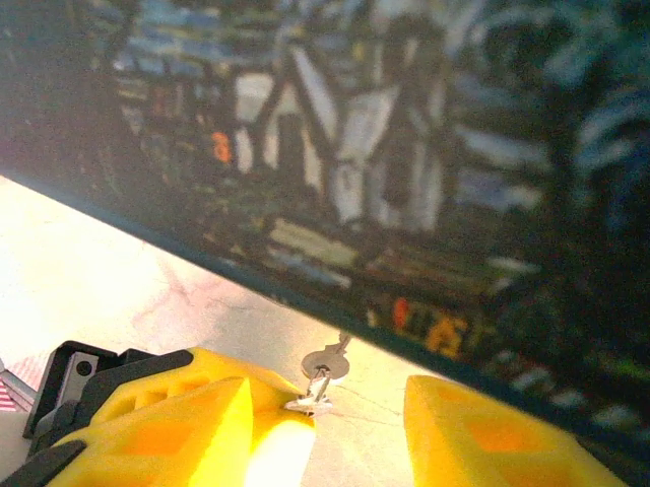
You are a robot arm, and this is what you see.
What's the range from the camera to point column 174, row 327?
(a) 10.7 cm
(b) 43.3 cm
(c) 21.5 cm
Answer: c
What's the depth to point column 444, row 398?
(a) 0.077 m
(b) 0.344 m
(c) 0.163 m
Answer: a
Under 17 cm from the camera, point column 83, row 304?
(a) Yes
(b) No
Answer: b
